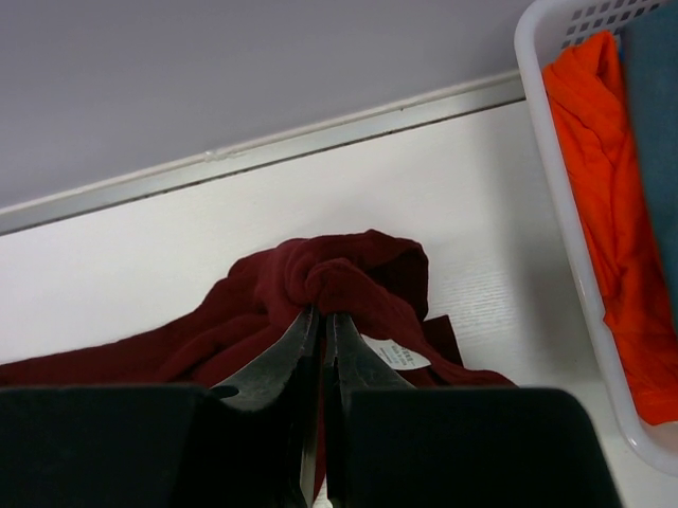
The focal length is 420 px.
The camera sees the surface at [626, 233] at a depth of 27.5 centimetres.
The surface at [269, 73] and the surface at [212, 305] differ in depth, and the closer of them is the surface at [269, 73].
The surface at [13, 300] sits deeper in the scene than the white basket at [533, 53], by 17.9 centimetres.
From the viewpoint of this photo, the orange garment at [605, 191] is 28.5 centimetres away.
